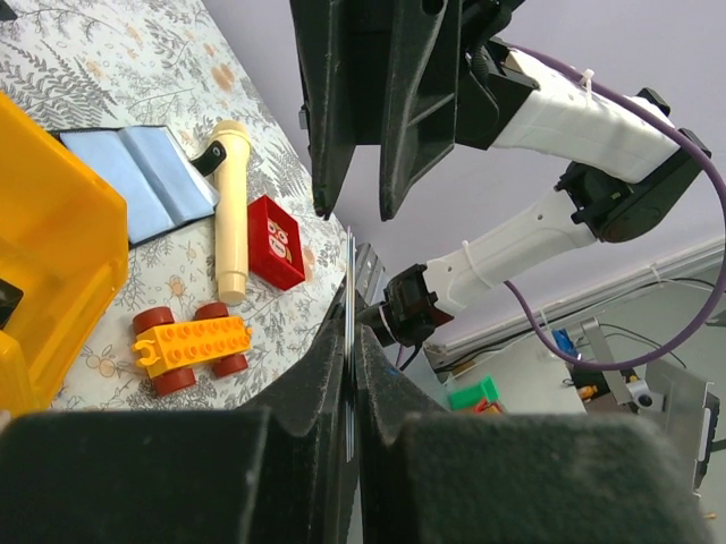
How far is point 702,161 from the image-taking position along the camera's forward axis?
37.6 centimetres

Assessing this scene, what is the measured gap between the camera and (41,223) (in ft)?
0.852

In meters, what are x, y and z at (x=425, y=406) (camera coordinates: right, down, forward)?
(0.013, 0.024, 0.080)

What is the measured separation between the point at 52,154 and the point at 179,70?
1.228 ft

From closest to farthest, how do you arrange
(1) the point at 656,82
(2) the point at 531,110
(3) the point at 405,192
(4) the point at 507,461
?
(4) the point at 507,461 < (3) the point at 405,192 < (2) the point at 531,110 < (1) the point at 656,82

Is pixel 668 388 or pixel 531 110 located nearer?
pixel 531 110

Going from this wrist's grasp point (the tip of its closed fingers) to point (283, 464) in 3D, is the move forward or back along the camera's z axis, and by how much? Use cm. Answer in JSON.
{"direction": "back", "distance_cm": 10.2}

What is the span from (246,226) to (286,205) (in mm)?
197

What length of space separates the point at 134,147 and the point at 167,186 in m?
0.042

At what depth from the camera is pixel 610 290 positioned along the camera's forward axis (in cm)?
82.6

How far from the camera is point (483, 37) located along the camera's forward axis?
0.891ft

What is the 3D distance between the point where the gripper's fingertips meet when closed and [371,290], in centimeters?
65.7

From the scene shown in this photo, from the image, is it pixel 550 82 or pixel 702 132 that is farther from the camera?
pixel 702 132

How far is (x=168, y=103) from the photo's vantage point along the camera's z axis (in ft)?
1.629

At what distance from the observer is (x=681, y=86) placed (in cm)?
67.7

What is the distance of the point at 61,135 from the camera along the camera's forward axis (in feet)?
1.095

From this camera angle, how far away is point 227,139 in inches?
19.55

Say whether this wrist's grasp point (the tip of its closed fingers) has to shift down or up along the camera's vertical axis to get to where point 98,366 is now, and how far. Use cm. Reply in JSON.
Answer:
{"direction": "down", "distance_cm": 4.1}

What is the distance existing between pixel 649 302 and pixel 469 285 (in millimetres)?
512

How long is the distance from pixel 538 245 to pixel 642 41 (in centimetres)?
42.1

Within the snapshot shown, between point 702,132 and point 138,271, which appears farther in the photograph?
point 702,132

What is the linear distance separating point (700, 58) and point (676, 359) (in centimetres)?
55.7

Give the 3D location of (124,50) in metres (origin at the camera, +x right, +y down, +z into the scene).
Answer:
(-0.245, -0.240, 0.466)

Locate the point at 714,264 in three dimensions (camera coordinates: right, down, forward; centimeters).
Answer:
(63.6, -2.0, 77.6)

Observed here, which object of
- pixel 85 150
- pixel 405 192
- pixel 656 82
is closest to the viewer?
pixel 405 192

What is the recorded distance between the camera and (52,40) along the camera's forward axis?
0.381 m

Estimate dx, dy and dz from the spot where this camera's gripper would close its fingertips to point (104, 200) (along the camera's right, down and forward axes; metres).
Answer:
(-0.141, -0.062, 0.103)
